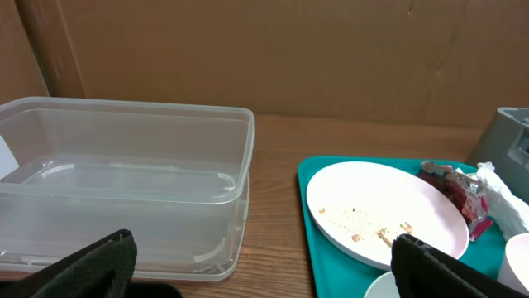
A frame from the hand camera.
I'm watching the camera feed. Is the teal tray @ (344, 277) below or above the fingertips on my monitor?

below

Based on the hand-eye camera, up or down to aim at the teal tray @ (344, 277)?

down

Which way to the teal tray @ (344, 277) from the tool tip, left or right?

right

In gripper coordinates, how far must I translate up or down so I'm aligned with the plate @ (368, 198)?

0.148 metres down

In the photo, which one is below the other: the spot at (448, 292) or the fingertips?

the spot at (448, 292)

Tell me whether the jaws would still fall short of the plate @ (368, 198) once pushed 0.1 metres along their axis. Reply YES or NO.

YES

